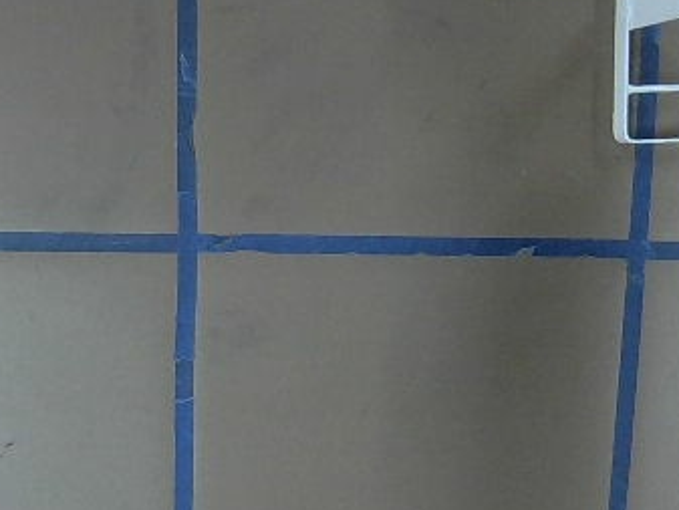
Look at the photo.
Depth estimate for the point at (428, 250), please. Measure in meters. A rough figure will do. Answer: 0.50 meters
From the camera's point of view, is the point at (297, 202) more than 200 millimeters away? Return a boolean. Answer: True
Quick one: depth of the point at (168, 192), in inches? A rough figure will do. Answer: 19 inches
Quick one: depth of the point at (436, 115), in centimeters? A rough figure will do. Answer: 49 centimeters
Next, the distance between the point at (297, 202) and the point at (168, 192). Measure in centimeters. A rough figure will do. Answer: 7 centimeters
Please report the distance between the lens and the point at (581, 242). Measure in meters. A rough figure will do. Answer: 0.51 meters
